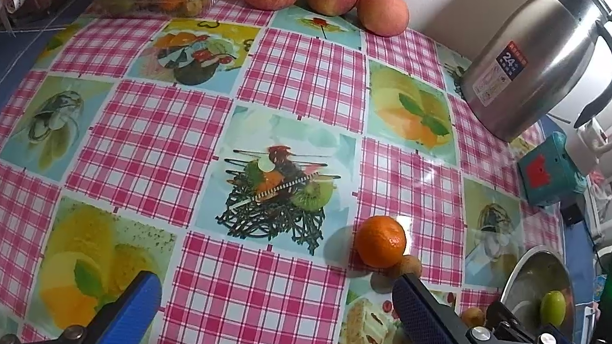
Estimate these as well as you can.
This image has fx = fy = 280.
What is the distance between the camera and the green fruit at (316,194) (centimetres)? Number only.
22.0
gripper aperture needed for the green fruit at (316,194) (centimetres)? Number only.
2.2
